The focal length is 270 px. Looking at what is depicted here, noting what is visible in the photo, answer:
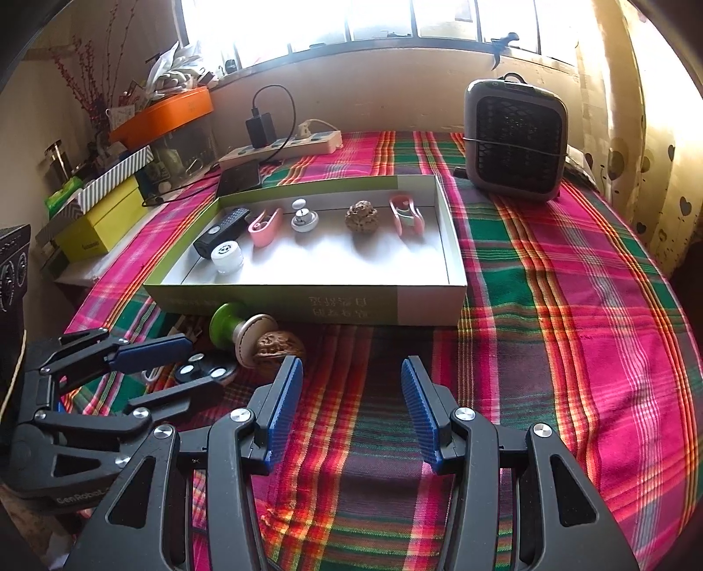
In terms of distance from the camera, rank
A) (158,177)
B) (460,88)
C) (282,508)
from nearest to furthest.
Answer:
1. (282,508)
2. (460,88)
3. (158,177)

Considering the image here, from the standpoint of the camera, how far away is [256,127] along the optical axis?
428 millimetres

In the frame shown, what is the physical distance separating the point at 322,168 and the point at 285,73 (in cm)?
35.1

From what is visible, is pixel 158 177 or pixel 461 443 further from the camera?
pixel 158 177

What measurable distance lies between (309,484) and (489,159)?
316 millimetres

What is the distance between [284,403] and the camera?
0.287 feet

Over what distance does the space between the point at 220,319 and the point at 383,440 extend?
11.6 centimetres

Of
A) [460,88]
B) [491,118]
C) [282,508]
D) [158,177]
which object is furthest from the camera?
[158,177]

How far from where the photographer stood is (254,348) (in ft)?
0.464

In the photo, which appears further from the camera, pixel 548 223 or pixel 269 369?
pixel 548 223

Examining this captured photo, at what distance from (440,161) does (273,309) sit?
32.7 cm

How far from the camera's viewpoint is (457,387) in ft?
0.434

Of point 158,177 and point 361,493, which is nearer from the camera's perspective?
point 361,493

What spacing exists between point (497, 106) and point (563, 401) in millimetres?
263

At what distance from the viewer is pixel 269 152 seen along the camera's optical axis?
44.0 cm

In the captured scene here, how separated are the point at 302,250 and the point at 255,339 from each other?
11.0 centimetres

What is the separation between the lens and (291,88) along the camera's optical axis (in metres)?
0.477

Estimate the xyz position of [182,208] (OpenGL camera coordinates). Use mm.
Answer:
(-282, 146, -377)

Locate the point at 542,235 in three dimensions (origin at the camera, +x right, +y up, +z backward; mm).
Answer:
(186, 58, -208)

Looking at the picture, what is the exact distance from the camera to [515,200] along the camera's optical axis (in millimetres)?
250

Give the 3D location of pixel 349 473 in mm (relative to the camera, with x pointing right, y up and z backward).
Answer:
(0, -85, -109)

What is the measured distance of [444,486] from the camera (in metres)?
0.097

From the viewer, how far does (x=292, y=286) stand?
0.491ft
